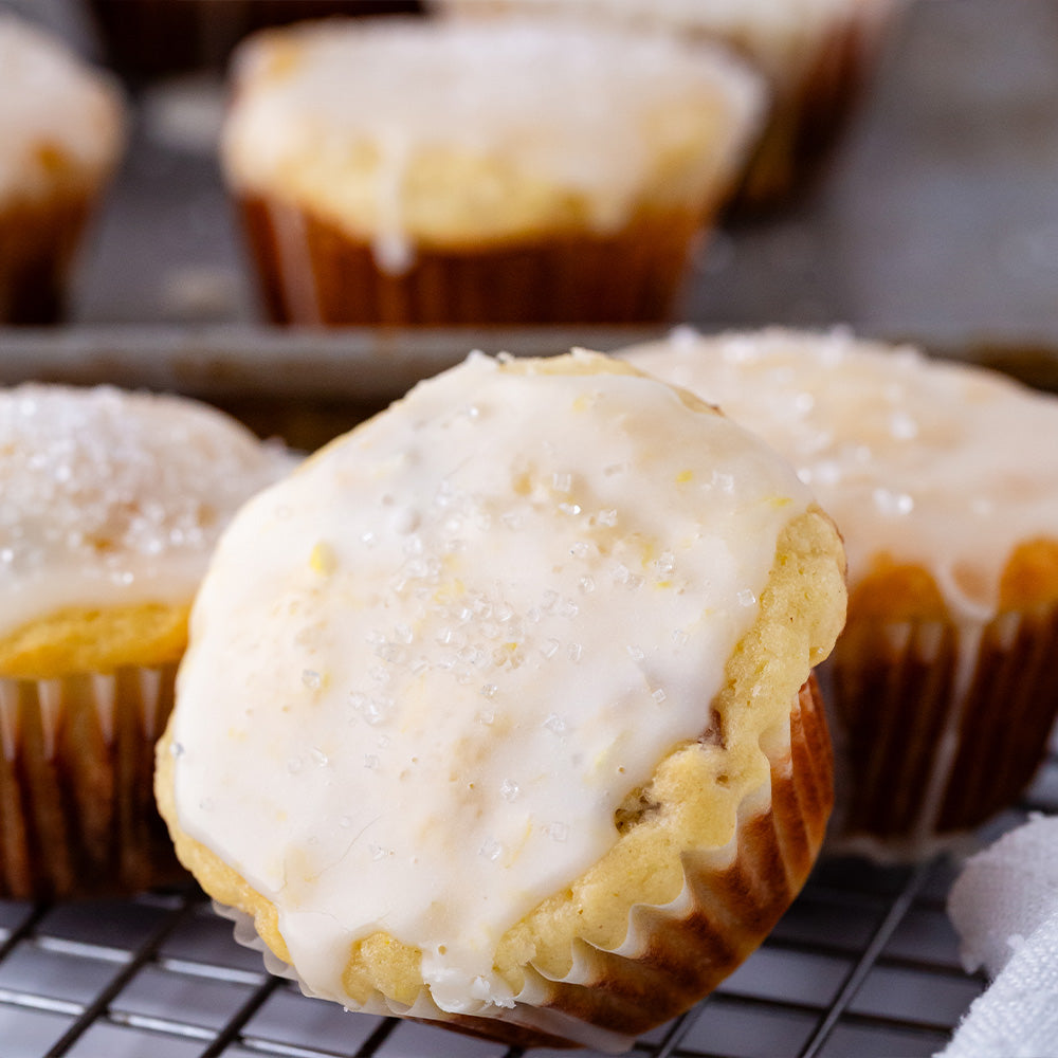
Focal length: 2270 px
Please check if the muffin at (511, 703)'s width goes beyond 1in.
yep
distance from the paper muffin liner at (668, 930) to the muffin at (511, 703) (inches)?
1.1in
